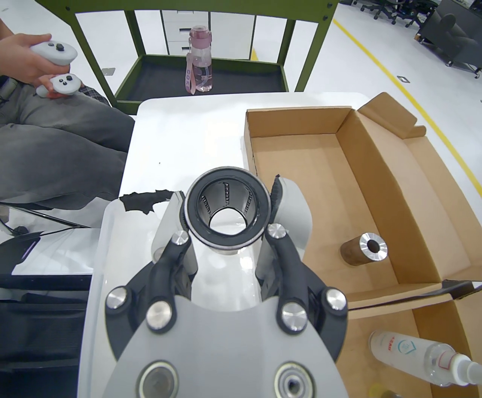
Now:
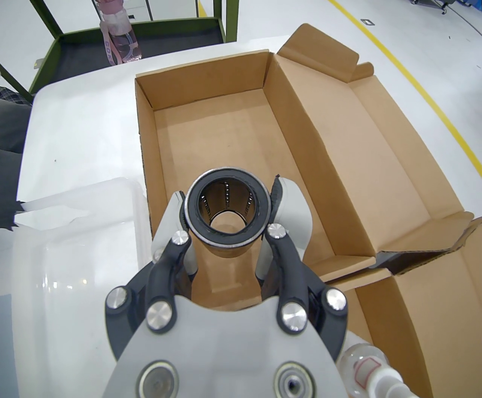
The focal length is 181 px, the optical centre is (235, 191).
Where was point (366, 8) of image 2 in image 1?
[403, 66]
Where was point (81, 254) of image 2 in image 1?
hidden
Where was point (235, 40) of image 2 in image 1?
[303, 89]
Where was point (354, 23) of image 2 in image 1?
[391, 79]
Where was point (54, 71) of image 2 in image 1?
[134, 84]
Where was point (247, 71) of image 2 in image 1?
[329, 119]
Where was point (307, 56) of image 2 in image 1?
[378, 115]
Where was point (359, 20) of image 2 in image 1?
[395, 77]
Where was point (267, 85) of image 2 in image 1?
[342, 132]
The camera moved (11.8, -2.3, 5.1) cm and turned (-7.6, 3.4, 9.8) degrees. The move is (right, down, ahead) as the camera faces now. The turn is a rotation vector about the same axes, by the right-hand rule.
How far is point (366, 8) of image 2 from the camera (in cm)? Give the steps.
Same point in image 1: (403, 66)
Lens distortion: too large to triangulate
Depth ≈ 163.9 cm
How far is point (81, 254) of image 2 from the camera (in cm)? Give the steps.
Same point in image 1: hidden, so can't triangulate
Depth ≈ 23.6 cm
